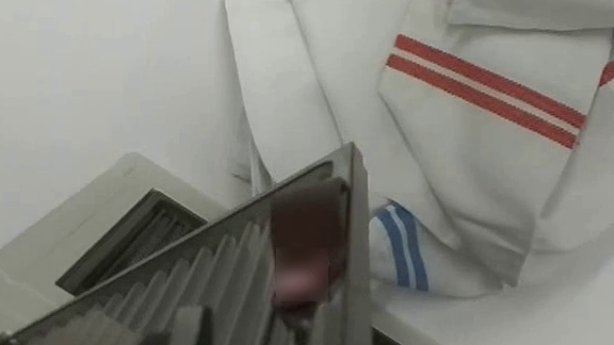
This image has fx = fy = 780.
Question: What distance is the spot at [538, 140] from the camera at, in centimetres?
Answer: 52.9 centimetres

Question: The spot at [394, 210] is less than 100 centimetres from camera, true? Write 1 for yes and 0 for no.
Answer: 1

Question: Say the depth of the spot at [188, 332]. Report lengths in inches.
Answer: 5.5 inches

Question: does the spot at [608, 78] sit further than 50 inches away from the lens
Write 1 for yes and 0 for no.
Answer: 0

